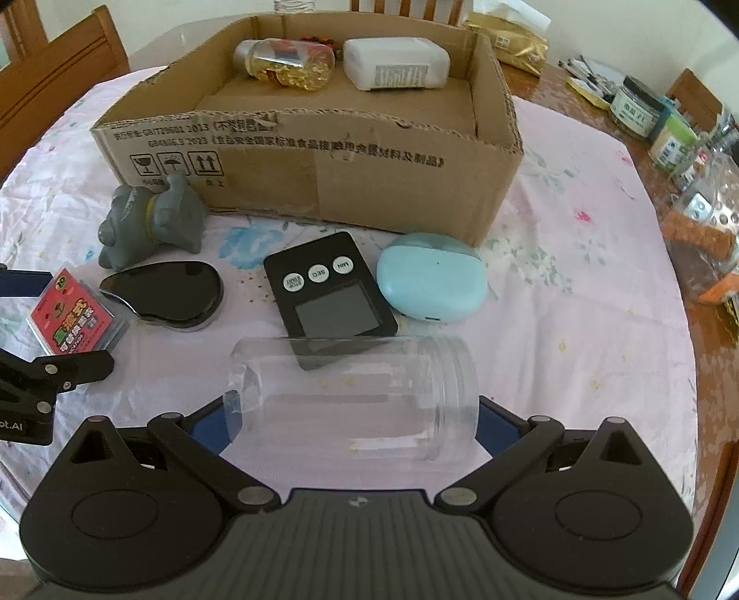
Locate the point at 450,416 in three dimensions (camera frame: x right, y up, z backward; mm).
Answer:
(31, -33, -108)

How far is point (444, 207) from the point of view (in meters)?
0.17

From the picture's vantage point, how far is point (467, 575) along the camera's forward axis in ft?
0.12

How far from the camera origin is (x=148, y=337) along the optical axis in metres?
0.17

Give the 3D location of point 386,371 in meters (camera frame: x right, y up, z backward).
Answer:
(0.010, -0.018, -0.114)

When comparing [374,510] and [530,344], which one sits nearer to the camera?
[374,510]

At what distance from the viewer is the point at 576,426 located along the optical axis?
0.502 feet

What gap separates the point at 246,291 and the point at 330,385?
0.304ft

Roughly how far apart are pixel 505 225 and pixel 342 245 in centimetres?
11.2

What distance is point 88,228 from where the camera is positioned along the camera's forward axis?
19.7 centimetres

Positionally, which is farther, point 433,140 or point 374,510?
point 433,140

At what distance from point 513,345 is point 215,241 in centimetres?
18.3

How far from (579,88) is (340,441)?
1.842 ft

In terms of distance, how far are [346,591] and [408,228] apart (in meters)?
0.18

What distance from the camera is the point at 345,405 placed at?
11.2 centimetres

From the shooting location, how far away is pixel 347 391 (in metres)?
0.11

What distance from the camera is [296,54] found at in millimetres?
225

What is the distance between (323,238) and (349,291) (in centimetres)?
3.6

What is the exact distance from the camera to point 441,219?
0.18 m

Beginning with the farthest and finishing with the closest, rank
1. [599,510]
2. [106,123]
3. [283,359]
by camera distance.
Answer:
[106,123] > [283,359] > [599,510]

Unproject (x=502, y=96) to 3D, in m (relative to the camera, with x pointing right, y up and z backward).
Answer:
(0.086, 0.131, -0.160)

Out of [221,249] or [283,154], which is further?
[221,249]

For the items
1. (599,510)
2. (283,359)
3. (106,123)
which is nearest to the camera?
(599,510)
